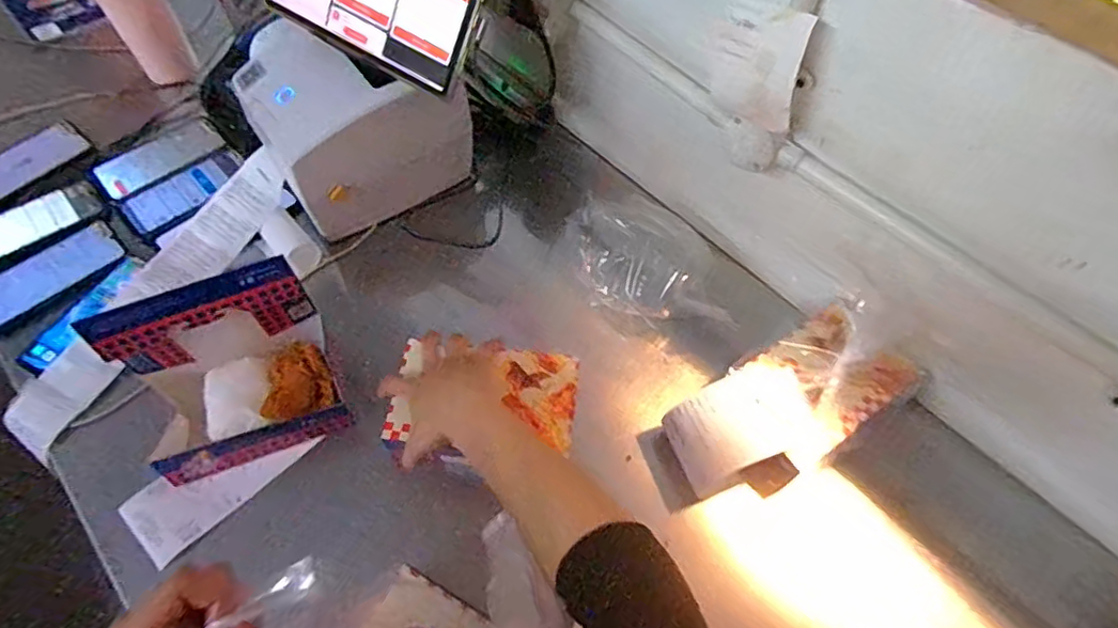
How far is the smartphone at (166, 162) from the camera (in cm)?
81.5
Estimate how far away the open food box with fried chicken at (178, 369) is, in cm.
58.2
